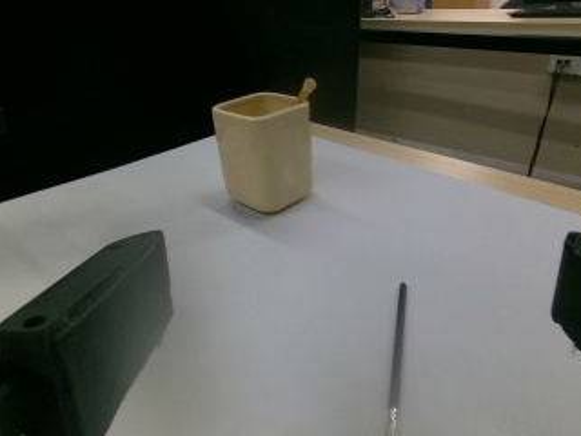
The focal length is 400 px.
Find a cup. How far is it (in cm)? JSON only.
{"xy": [258, 120], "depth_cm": 37.4}
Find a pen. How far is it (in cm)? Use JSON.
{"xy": [403, 287], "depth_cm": 31.6}
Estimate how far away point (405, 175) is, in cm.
50.1
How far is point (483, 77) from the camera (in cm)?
141.3
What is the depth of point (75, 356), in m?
0.058
